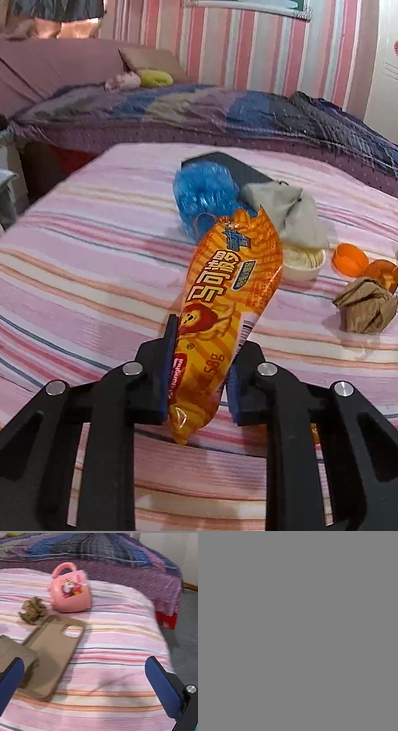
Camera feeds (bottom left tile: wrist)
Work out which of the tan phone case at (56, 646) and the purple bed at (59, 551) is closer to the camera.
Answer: The tan phone case.
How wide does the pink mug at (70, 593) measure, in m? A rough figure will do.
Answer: About 0.07 meters.
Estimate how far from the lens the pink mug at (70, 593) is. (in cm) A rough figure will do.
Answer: About 25 centimeters.
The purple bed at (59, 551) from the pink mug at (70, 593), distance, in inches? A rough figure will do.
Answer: About 26 inches.
